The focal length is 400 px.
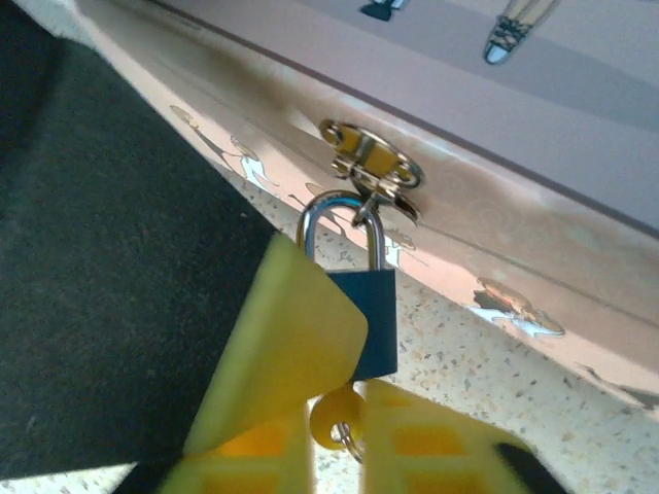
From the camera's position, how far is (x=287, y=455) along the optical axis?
0.062 metres

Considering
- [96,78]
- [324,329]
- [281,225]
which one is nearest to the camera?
[96,78]

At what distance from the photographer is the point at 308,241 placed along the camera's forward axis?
8.8 centimetres

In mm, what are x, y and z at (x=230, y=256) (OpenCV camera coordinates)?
(-13, 1, 52)

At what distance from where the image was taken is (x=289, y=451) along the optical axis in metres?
0.064

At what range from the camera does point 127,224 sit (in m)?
0.047

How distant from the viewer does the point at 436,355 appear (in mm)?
165

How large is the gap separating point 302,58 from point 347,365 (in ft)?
0.194

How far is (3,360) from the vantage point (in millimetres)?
46

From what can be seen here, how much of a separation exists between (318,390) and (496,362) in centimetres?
11.0

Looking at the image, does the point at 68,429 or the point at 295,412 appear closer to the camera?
the point at 68,429

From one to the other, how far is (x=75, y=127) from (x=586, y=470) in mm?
185

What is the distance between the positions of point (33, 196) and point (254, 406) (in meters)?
0.040

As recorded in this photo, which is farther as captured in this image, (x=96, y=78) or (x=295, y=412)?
(x=295, y=412)

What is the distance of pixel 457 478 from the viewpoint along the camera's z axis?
0.193 ft

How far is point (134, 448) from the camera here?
0.051 m

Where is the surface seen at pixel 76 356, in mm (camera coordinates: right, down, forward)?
(-30, 12, 47)

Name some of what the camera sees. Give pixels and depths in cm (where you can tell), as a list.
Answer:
- bench [484,360]: 16.1 cm
- key [334,416]: 9.0 cm
- padlock [372,310]: 8.5 cm
- brass clasp [370,165]: 8.3 cm
- pink box [534,113]
